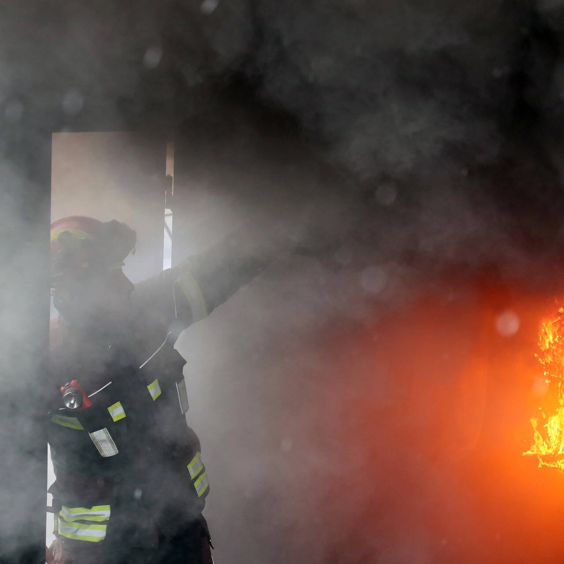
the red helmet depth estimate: 163 cm
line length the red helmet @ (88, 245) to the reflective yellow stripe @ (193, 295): 36 cm
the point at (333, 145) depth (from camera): 200 cm
